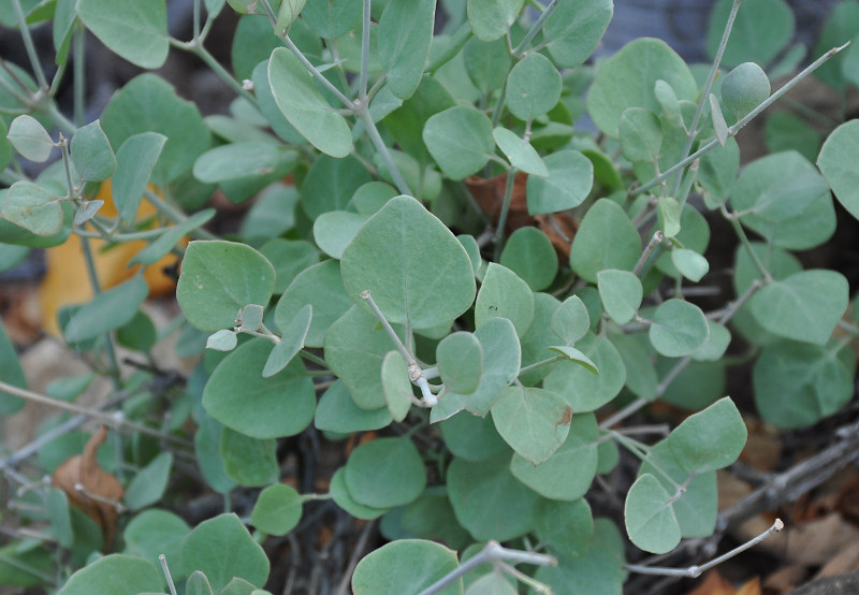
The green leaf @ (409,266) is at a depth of 32 centimetres.
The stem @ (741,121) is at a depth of 33 centimetres.
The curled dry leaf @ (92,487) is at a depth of 43 centimetres.
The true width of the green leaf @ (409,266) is 4 centimetres.
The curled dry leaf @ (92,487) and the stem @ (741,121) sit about 26 centimetres from each other.
